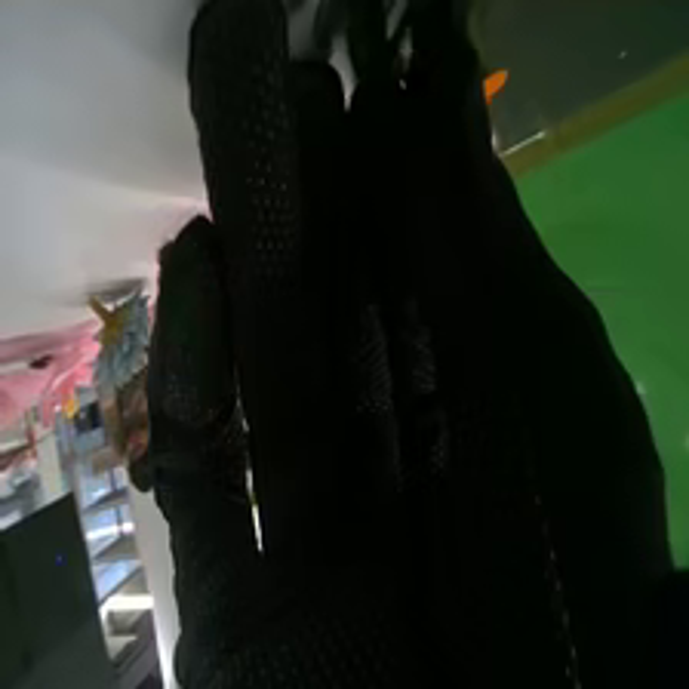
How far into the scene is the surface at [619, 93], counting from the camera?
A. 100.9 centimetres
B. 23.9 centimetres
C. 38.6 centimetres
D. 62.4 centimetres

B.

What's the camera's distance to the surface at [69, 496]?
A. 41.0 centimetres
B. 70.2 centimetres

B.

closest to cam between the surface at [619, 78] and the surface at [78, 604]?
A. the surface at [619, 78]
B. the surface at [78, 604]

A.

Estimate how far from the lens the surface at [124, 324] is.
A. 17.6 centimetres
B. 37.8 centimetres
C. 174.1 centimetres
D. 81.1 centimetres

A.

Need depth of the surface at [109, 358] from the camera.
A. 8.1 centimetres
B. 3.7 centimetres
C. 17.6 centimetres

C.

How far away does the surface at [93, 321] sit from the point where this was shot?
A. 20.7 centimetres
B. 49.1 centimetres
C. 31.9 centimetres

A.

